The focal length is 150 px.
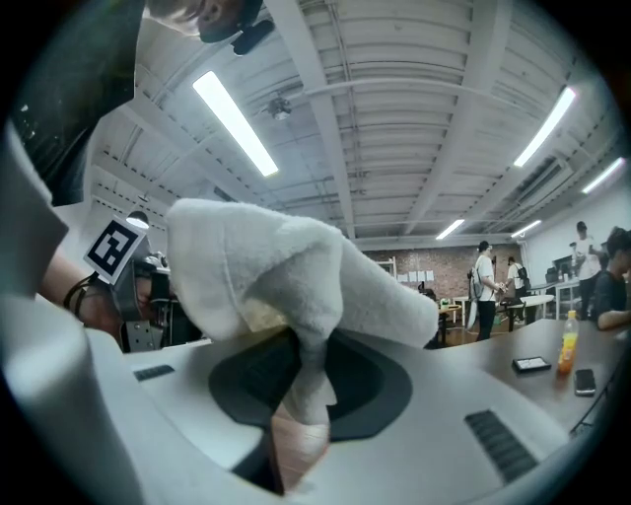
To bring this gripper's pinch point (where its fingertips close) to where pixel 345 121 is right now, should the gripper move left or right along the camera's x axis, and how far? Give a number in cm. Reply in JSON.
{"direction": "right", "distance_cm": 37.1}

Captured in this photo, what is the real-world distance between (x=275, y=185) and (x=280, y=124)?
1253 mm

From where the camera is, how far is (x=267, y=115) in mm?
1335

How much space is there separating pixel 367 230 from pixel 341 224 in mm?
945

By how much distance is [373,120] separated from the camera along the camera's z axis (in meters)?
1.357

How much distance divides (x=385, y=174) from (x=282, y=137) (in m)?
1.701

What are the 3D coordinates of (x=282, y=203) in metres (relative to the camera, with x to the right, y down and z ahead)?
(-0.732, -1.074, 3.254)

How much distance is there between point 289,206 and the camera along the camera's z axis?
3.359 metres

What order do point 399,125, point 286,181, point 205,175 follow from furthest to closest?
point 286,181
point 205,175
point 399,125

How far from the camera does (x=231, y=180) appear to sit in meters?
2.286

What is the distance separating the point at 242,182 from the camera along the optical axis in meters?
2.506

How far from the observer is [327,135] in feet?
4.396

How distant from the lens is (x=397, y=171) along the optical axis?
2093 mm

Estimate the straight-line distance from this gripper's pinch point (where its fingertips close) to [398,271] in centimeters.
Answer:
479.2

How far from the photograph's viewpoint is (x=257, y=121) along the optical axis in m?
1.402

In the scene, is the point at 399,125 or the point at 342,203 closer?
the point at 399,125

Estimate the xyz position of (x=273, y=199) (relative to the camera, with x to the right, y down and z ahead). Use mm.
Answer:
(-899, -1121, 3101)

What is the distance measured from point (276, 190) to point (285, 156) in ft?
3.013

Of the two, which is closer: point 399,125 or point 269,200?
point 399,125

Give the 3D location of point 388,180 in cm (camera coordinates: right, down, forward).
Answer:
(131.9, -124.6, 235.3)

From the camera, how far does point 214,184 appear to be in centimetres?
231.4

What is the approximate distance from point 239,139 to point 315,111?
0.770m

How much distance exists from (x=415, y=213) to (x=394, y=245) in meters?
1.483

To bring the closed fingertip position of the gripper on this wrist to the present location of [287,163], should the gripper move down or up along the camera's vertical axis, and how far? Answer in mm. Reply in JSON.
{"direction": "up", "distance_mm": 1415}

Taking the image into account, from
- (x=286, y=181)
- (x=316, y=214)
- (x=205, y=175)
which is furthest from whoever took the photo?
(x=316, y=214)

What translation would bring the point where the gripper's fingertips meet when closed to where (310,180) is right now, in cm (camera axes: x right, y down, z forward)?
(-7.6, -130.6, 237.6)

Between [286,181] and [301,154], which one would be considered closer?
[301,154]
